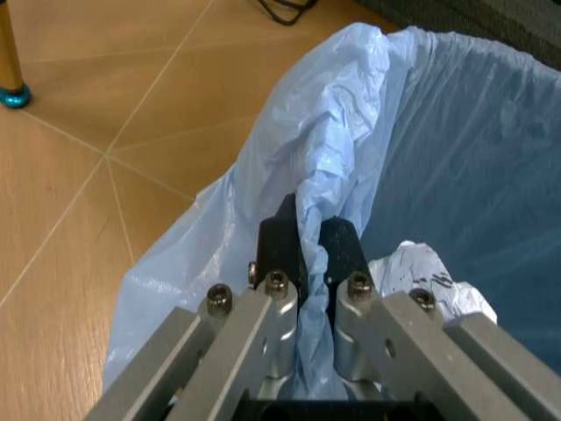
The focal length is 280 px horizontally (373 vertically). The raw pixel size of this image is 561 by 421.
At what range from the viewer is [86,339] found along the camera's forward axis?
25.5 cm

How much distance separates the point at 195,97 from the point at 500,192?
373 mm

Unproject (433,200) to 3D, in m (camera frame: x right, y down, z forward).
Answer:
(0.106, -0.005, 0.191)

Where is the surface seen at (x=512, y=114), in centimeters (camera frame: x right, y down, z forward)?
(12.6, -3.8, 14.9)

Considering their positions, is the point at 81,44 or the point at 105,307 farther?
the point at 81,44

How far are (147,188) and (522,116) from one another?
34.2cm

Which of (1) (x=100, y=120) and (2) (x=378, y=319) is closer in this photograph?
(2) (x=378, y=319)

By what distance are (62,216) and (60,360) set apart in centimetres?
11.3

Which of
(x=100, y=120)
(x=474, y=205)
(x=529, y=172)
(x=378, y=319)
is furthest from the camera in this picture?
(x=100, y=120)

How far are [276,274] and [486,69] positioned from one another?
0.443ft

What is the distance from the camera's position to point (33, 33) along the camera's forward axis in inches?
15.07

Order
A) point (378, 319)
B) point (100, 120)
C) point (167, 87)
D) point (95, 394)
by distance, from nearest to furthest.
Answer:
1. point (378, 319)
2. point (95, 394)
3. point (100, 120)
4. point (167, 87)

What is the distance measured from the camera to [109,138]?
348 mm

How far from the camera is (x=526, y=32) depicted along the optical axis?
63.5cm

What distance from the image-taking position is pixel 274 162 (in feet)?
0.380

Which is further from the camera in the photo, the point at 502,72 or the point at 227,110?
the point at 227,110

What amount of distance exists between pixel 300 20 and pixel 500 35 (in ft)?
1.571

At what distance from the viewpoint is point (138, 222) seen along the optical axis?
31.3 cm

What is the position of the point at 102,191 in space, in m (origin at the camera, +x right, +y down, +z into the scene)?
(-0.199, -0.015, 0.317)

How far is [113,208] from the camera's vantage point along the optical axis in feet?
1.026

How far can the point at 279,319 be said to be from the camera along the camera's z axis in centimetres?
8.3

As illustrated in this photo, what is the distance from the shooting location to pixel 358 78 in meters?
0.097

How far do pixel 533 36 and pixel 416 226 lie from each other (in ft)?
2.337
